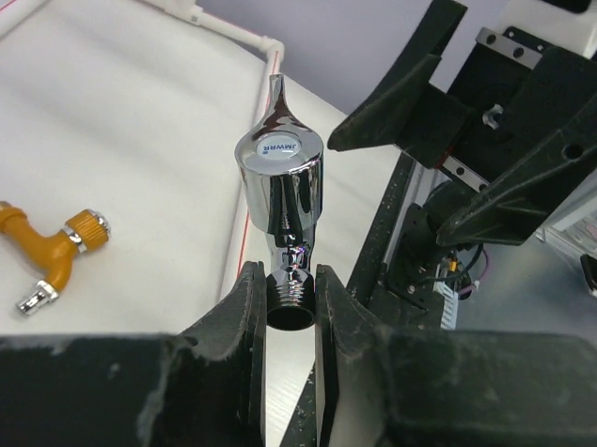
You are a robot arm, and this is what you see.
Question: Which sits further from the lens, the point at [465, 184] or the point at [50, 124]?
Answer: the point at [50, 124]

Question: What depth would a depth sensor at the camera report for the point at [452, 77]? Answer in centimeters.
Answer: 67.5 cm

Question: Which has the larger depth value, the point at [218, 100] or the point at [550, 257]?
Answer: the point at [550, 257]

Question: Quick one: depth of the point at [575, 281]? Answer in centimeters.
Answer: 70.6 cm

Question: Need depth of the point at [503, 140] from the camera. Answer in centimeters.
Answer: 23.9 cm

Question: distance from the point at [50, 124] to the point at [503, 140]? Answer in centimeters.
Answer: 49.5 cm

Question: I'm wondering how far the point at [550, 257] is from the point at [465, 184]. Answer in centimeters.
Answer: 60.6 cm

